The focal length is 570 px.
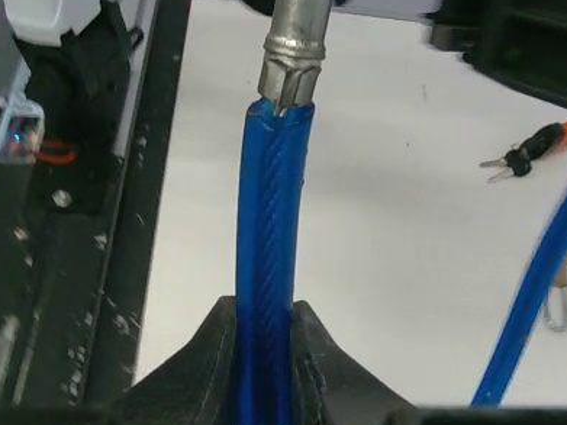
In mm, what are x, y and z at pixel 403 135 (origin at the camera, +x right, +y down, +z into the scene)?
(133, -84, 637)

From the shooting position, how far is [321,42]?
0.10 meters

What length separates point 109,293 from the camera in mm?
498

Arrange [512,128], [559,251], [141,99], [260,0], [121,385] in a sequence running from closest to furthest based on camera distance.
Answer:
1. [559,251]
2. [260,0]
3. [121,385]
4. [141,99]
5. [512,128]

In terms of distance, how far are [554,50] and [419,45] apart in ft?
1.82

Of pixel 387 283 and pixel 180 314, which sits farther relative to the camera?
pixel 387 283

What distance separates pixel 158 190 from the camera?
0.56 m

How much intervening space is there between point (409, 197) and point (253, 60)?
9.60 inches

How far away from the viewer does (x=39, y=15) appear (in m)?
0.42

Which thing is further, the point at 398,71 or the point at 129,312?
the point at 398,71

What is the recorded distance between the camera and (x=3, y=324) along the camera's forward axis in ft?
1.51

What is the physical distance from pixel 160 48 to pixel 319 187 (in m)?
0.26

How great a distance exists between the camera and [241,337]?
0.12m

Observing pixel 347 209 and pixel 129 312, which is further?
pixel 347 209

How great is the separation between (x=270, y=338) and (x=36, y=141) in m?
0.52

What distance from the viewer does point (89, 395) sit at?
449mm

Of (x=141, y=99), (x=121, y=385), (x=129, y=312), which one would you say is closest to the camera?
(x=121, y=385)

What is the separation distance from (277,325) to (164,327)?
0.39m

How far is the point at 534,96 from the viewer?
7.91 inches

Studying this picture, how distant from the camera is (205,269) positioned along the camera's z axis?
0.52 metres

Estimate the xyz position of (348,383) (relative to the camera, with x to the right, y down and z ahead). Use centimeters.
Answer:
(1.0, 2.7, 8.8)

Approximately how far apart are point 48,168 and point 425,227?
0.37 metres

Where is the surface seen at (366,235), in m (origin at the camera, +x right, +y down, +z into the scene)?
(0.081, 0.023, 0.561)
